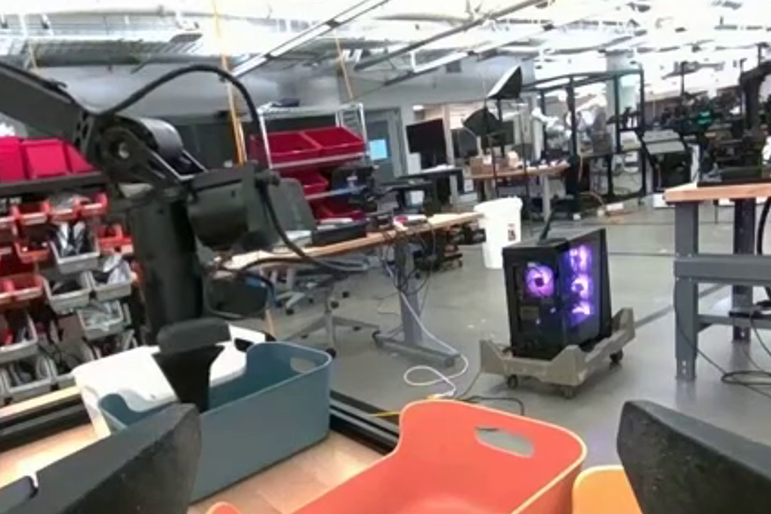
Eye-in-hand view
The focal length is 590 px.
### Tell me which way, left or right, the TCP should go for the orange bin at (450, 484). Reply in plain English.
To grasp the orange bin at (450, 484), the jaws have to slide right.

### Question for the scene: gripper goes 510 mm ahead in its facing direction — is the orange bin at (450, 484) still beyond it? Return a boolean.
False

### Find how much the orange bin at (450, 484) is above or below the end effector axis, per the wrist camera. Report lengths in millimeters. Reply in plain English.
Looking through the wrist camera, the vertical separation between the gripper's forward line and the orange bin at (450, 484) is 211 mm down.

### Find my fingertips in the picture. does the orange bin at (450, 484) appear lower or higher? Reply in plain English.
In the picture, the orange bin at (450, 484) appears lower than the fingertips.

